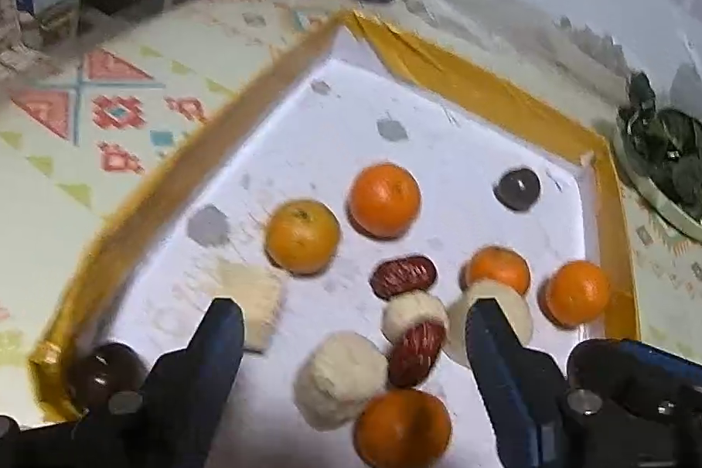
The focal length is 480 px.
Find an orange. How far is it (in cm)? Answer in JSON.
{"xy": [302, 230], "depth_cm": 19.9}
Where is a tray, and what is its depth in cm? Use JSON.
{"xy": [345, 101], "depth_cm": 32.3}
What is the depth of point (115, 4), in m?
1.533
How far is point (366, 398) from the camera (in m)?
0.154
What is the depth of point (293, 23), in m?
0.390
